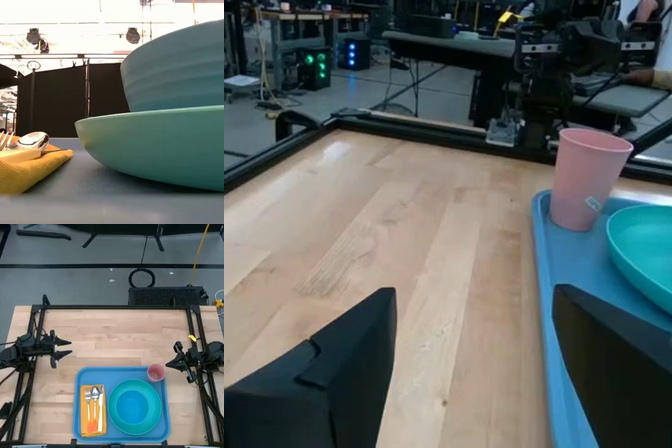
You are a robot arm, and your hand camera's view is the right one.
How far do I shift left or right to line up with the cup at [589, 178]? (Unit: cm)
16.8 centimeters to the right
What's the approach distance from the fingertips to the cup at [589, 178]? (Unit: cm)
36.1 centimeters
